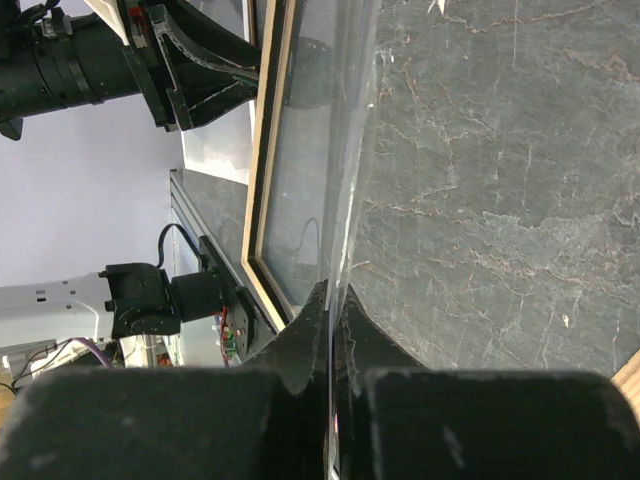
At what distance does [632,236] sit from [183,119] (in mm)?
302

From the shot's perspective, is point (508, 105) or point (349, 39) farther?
point (349, 39)

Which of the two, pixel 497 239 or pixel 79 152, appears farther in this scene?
pixel 79 152

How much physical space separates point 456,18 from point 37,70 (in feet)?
0.876

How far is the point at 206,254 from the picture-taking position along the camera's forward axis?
0.639m

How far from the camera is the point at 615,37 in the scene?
0.475ft

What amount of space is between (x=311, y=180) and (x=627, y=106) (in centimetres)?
23.4

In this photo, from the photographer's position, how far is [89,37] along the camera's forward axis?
0.962 feet

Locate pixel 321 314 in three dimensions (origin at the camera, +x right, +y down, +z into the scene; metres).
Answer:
(0.001, 0.019, 0.108)

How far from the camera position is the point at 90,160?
740 millimetres

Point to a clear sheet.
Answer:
(321, 180)

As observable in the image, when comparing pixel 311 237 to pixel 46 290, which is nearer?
pixel 311 237

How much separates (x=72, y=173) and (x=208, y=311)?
1.233 ft

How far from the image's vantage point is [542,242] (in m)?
0.181

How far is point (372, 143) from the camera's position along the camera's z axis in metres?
0.273

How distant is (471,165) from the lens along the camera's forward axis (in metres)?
0.208

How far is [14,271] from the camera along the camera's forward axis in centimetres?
77.3

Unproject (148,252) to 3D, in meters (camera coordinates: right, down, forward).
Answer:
(-0.343, 0.025, 0.880)
